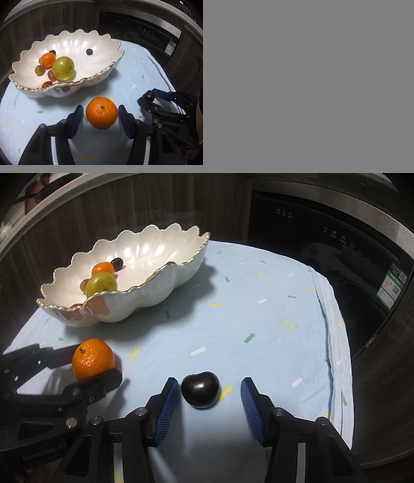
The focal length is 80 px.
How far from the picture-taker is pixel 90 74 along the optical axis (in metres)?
0.165

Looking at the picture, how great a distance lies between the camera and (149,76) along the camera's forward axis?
0.195 m

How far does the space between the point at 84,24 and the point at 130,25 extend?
35.8 centimetres

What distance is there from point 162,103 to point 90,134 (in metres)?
0.168

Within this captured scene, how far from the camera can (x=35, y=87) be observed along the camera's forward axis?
0.385 feet

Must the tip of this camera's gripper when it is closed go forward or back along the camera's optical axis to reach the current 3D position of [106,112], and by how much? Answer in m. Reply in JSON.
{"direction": "back", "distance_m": 0.038}

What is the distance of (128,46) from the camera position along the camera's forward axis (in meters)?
0.312

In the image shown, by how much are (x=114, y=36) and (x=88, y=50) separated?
0.401 meters

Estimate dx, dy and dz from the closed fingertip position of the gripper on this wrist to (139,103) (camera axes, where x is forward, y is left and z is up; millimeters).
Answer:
(6, -77, 1)

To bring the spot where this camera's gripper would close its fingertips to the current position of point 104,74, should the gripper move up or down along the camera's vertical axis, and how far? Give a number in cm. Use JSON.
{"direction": "up", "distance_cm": 5.0}

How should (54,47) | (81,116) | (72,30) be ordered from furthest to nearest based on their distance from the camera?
(72,30) → (54,47) → (81,116)

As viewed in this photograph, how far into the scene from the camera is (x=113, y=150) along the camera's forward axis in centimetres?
8.6

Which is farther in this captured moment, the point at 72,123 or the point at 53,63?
the point at 53,63

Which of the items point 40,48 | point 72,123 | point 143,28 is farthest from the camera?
point 143,28

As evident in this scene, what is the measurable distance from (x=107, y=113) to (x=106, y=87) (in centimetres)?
7.5

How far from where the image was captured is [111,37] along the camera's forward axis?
50.6 centimetres

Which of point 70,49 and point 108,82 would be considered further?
point 70,49

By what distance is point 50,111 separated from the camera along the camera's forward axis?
11.5 centimetres

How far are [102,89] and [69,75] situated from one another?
0.232 feet

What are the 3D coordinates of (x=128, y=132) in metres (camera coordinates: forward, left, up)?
(0.069, -0.030, -0.049)

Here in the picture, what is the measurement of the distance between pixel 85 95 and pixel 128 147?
12.0 cm

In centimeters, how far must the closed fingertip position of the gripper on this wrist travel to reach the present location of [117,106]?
3.3

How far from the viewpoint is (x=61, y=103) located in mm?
128

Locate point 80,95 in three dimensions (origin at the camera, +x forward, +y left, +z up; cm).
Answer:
(14.2, 3.7, -1.8)

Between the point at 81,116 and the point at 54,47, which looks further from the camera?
the point at 54,47

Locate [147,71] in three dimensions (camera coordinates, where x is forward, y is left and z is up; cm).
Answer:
(21.1, -15.3, 4.9)

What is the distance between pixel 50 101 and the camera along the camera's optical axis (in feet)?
0.414
